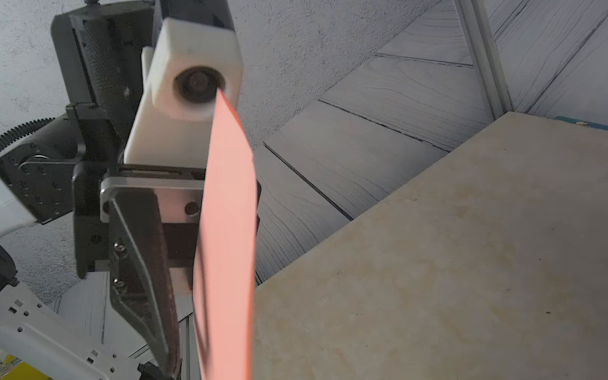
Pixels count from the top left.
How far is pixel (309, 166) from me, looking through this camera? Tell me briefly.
Looking through the camera, pixel (309, 166) is about 72 centimetres away.
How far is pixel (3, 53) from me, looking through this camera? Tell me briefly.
Looking through the camera, pixel (3, 53) is about 52 centimetres away.
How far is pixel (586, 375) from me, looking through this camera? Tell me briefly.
Looking through the camera, pixel (586, 375) is about 38 centimetres away.
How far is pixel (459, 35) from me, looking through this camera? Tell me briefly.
Looking through the camera, pixel (459, 35) is about 73 centimetres away.
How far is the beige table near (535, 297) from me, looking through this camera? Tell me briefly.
Looking through the camera, the beige table near (535, 297) is about 46 centimetres away.
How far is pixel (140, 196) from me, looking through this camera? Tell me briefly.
Looking through the camera, pixel (140, 196) is about 16 centimetres away.
